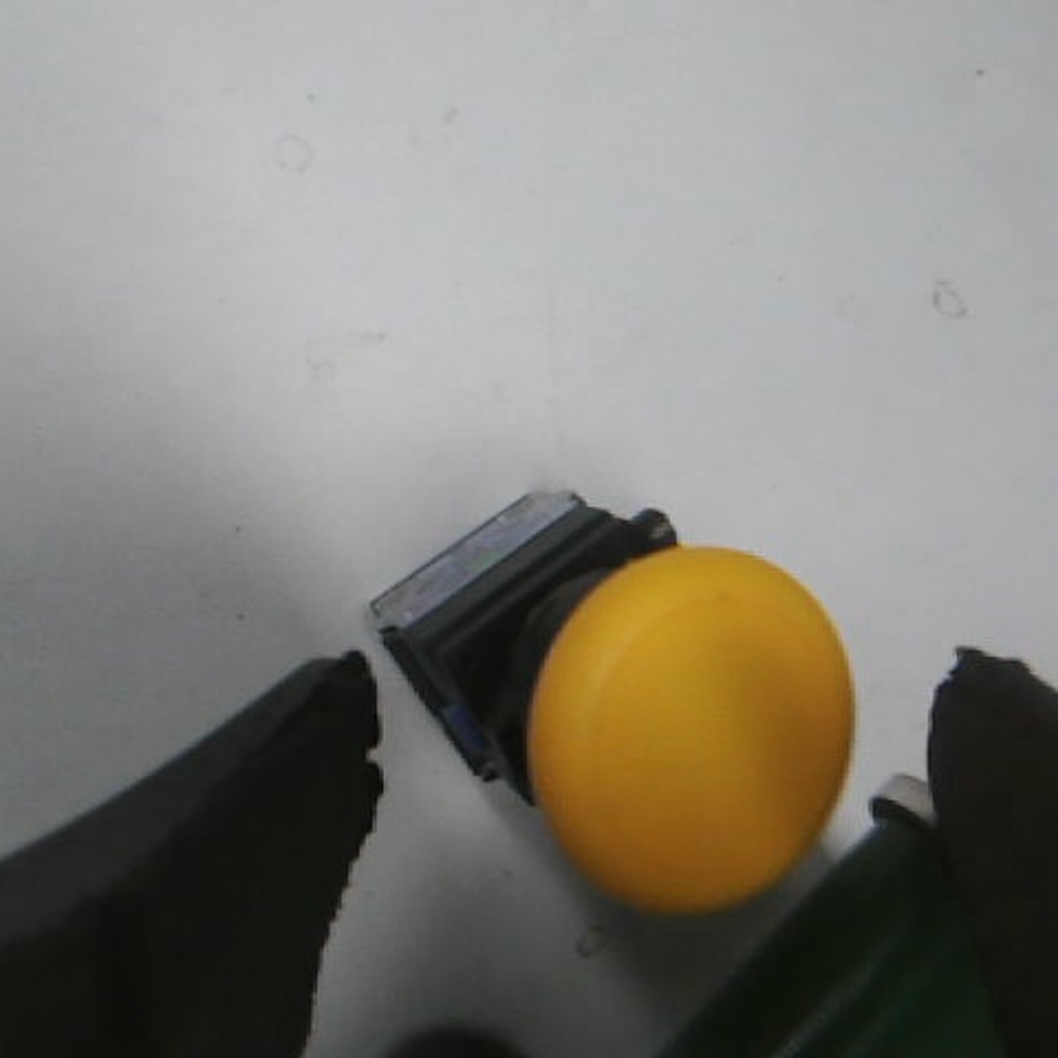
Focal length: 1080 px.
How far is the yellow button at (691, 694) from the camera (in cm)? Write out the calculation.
True span ≈ 3.8 cm
Edge pixels: (691, 549), (691, 911)
Apparent span = 911 − 549 = 362 px
Depth = focal length × true span ÷ apparent span = 1080 × 3.8 ÷ 362 = 11.3 cm
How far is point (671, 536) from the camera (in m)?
0.15
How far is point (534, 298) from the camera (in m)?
0.18
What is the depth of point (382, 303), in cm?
17.2
